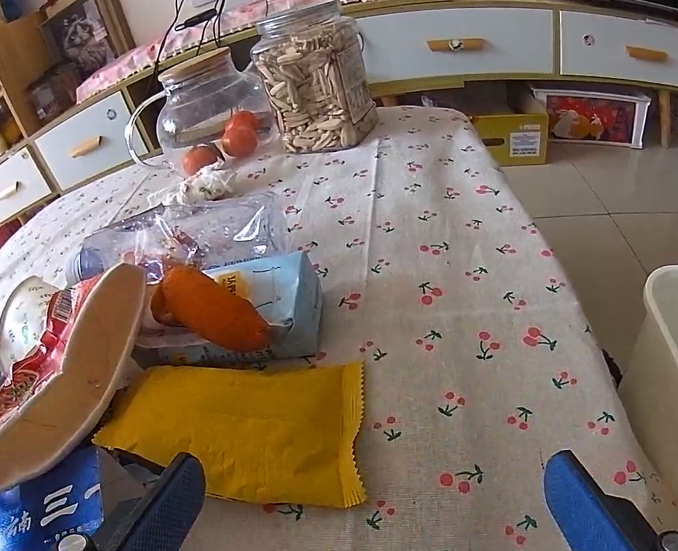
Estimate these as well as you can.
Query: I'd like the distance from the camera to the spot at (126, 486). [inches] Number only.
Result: 6.4
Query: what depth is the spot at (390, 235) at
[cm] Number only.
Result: 28.4
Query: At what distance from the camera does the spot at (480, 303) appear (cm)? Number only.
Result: 22.7
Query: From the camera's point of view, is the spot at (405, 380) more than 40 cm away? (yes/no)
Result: No.
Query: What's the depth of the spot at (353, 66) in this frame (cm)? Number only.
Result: 37.6
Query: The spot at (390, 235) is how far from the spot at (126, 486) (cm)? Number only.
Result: 22.2
